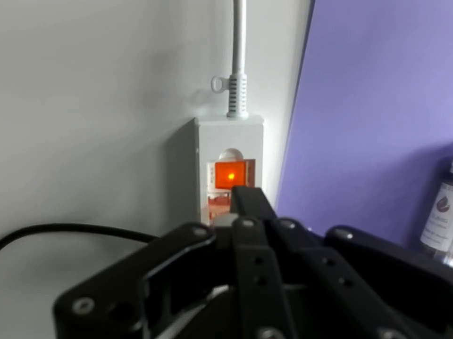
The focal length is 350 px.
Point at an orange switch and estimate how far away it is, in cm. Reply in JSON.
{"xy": [229, 172], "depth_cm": 23.7}
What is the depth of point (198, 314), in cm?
8.7
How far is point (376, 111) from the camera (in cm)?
26.2
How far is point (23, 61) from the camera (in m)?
0.26
